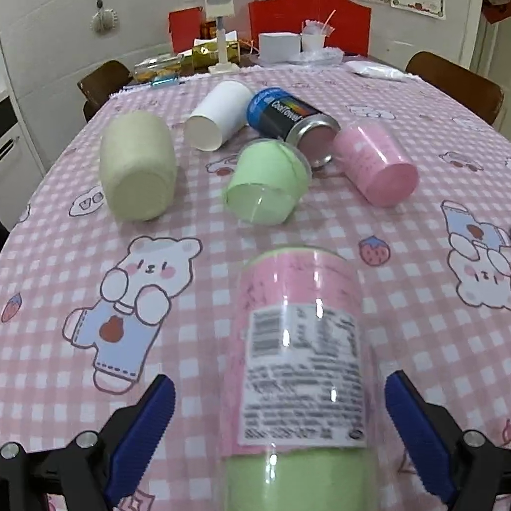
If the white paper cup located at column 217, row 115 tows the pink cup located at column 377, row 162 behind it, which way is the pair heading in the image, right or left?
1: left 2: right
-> 1
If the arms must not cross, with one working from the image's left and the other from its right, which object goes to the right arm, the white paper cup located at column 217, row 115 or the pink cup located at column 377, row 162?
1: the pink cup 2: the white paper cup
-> 1
